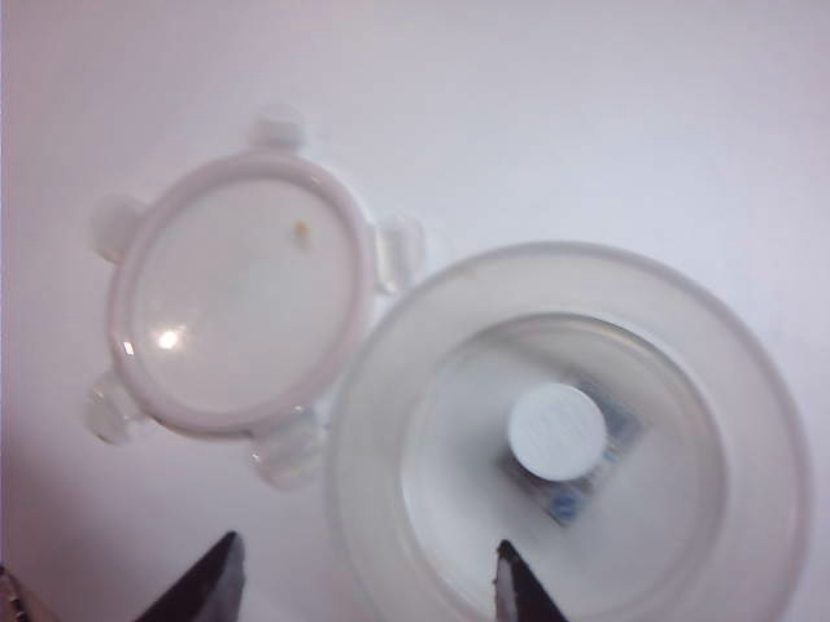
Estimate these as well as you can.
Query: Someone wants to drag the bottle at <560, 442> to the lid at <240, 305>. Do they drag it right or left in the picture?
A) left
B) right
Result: A)
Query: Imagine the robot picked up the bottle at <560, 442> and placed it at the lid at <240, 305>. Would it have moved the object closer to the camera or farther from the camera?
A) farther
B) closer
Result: A)
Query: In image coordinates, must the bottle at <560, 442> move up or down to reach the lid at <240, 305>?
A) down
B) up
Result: B)
